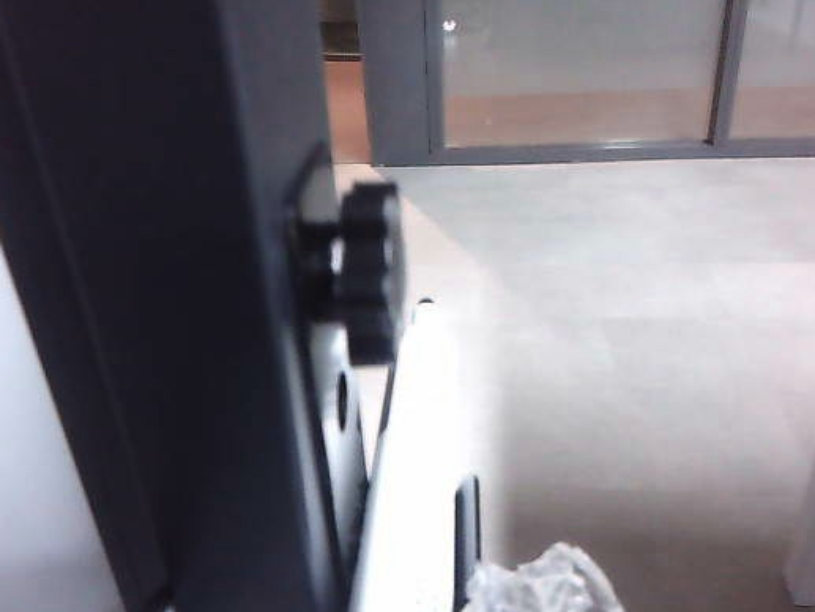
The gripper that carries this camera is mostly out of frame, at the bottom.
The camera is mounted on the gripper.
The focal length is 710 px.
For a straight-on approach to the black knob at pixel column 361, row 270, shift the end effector 0.2 inches to the right and 1.7 inches up.
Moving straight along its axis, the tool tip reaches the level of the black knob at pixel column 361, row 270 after 0.4 inches.
